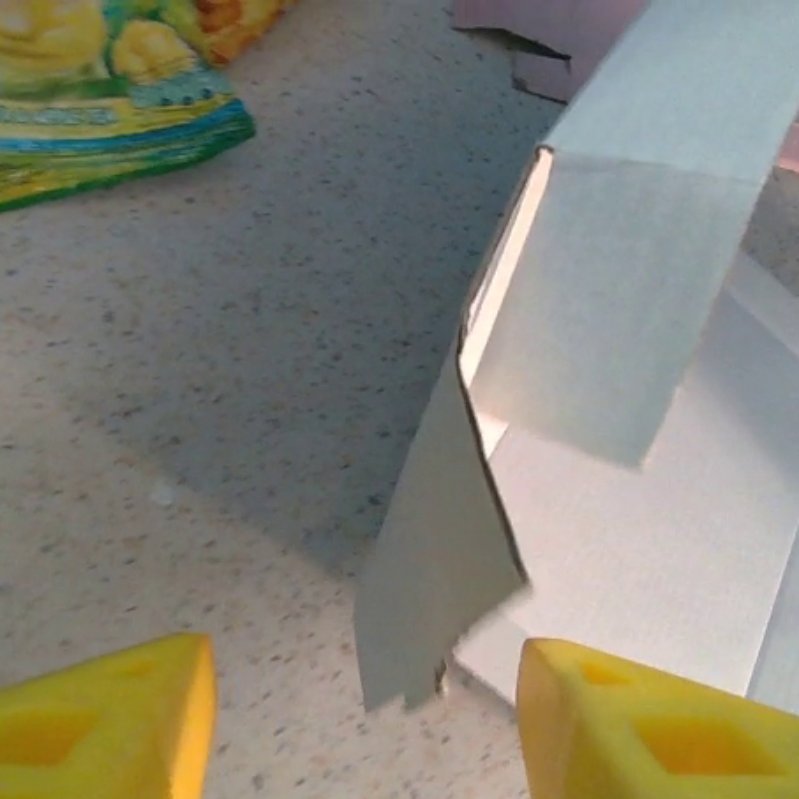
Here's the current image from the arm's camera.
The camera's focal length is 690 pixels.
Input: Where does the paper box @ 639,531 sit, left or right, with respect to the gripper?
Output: right
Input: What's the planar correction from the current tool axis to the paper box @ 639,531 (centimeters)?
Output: right 10.6 centimeters, then down 8.5 centimeters
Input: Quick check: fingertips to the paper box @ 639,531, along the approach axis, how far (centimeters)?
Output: roughly 15.1 centimeters
